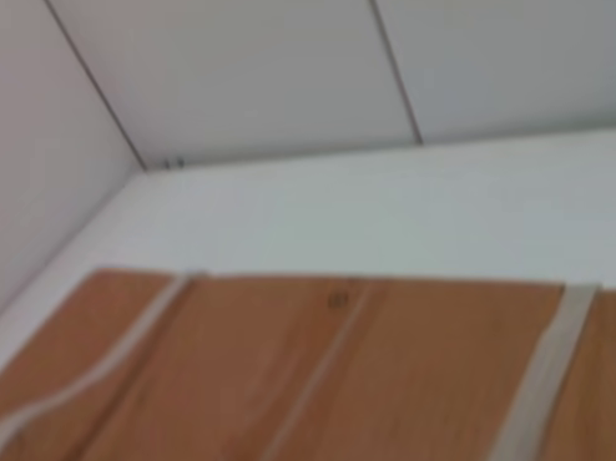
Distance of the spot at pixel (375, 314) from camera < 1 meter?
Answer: Yes.
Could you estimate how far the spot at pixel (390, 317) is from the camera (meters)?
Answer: Around 0.57 meters.
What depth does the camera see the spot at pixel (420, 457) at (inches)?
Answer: Maybe 18 inches.
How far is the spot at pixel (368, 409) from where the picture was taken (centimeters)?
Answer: That's 50 centimeters.
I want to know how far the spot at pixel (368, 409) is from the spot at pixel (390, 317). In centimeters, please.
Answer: About 9 centimeters apart.
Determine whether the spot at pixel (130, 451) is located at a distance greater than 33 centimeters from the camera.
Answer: Yes.
